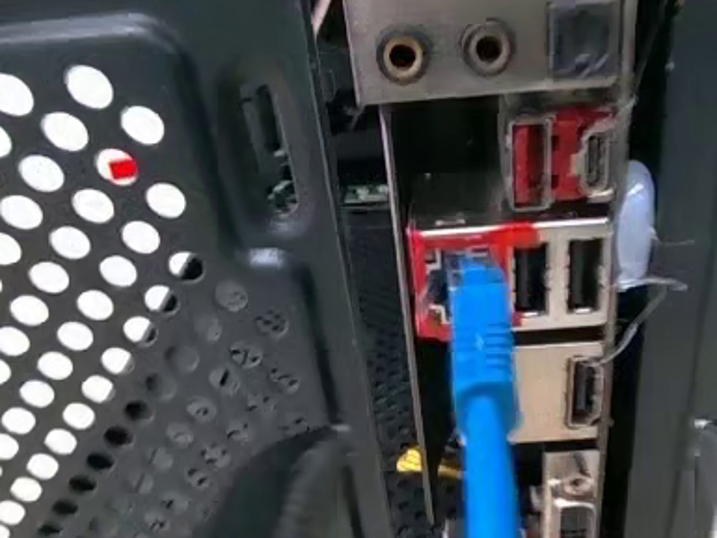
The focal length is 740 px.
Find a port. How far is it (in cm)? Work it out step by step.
Pixel: (581, 250)
Opposite edges: (583, 312), (585, 241)
Apparent size = √((585 − 583)² + (312 − 241)²) = 71 px
Actual size ≈ 1.2 cm
Depth = focal length × actual size ÷ apparent size = 740 × 1.2 ÷ 71 = 12.5 cm
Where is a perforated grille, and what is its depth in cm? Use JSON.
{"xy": [77, 367], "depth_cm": 12.3}
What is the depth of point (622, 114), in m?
0.11
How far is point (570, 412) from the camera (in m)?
0.14
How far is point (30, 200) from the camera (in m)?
0.11
